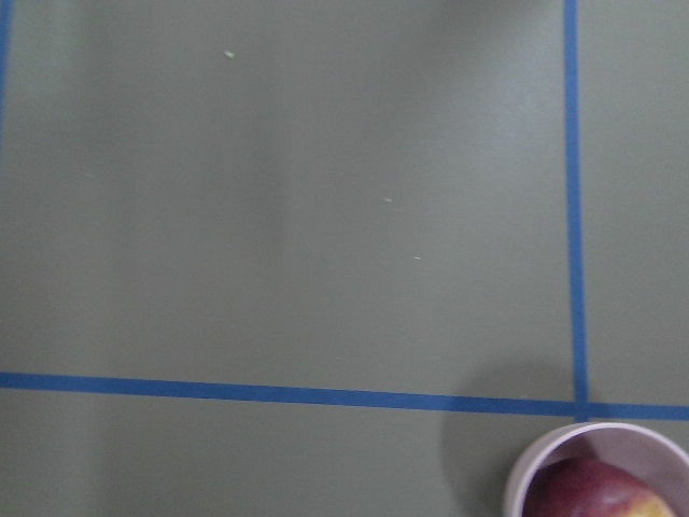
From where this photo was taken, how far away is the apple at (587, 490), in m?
About 0.279m from the camera.
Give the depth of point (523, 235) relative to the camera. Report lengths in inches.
Close to 12.7in.
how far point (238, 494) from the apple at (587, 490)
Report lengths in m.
Looks like 0.202m.
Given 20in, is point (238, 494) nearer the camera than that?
yes
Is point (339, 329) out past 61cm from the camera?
no
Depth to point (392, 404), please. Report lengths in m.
I'd estimate 0.311m.
